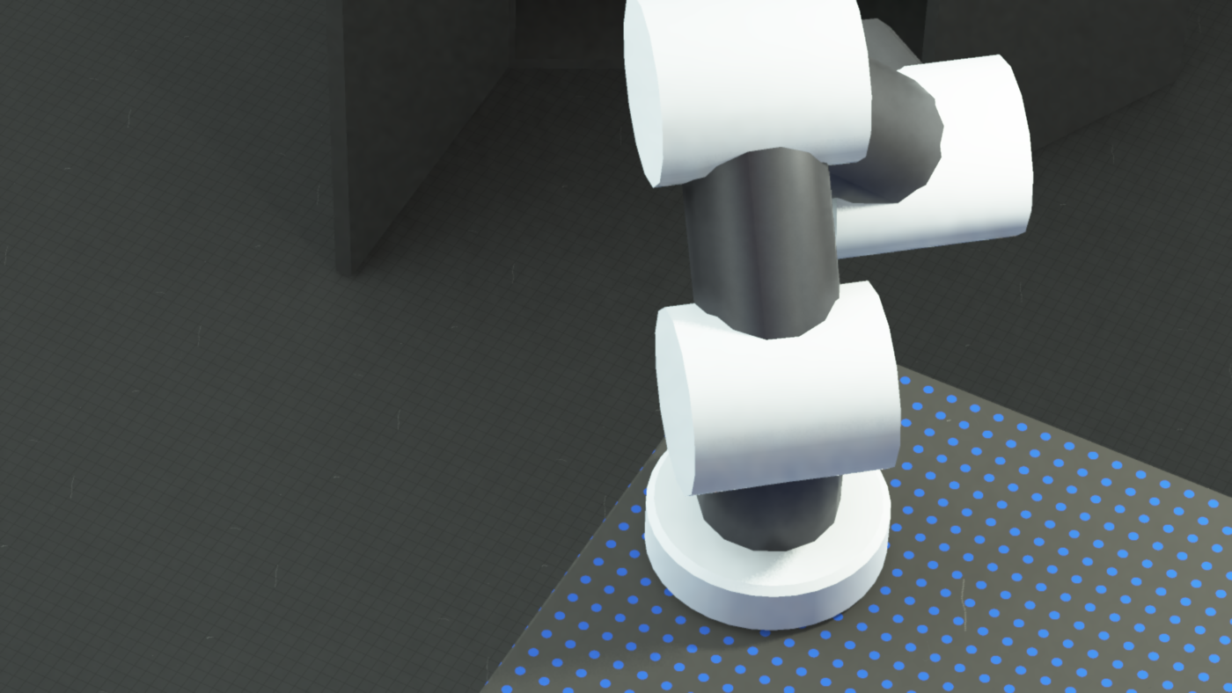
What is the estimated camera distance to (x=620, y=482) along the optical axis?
330.4 cm

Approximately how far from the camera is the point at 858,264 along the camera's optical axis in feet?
11.377

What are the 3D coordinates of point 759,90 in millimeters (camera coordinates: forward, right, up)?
(2143, 70, 126)

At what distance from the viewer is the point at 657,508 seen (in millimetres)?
2272

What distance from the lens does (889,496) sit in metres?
2.287

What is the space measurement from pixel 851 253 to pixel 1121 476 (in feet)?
0.633

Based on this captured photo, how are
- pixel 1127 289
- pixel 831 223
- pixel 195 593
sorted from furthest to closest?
1. pixel 1127 289
2. pixel 195 593
3. pixel 831 223

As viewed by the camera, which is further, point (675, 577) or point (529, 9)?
point (529, 9)

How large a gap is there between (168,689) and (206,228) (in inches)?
18.54

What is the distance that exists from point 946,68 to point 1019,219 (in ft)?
0.292

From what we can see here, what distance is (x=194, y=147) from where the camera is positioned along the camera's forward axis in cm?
354.3

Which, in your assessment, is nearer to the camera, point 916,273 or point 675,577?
point 675,577

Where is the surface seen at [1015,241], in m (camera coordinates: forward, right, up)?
(3.489, 0.319, 0.084)

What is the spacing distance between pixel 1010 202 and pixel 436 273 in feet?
3.968

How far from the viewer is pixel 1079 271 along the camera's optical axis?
136.51 inches

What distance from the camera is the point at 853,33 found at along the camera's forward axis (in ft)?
7.058

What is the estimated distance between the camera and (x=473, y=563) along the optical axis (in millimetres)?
3246

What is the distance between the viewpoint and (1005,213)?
90.42 inches

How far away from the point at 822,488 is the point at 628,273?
4.049 feet

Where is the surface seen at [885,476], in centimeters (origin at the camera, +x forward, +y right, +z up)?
(233.8, 14.5, -7.0)

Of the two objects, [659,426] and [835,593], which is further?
[659,426]

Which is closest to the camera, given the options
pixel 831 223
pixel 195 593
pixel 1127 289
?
pixel 831 223

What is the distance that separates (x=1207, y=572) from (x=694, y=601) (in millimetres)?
273
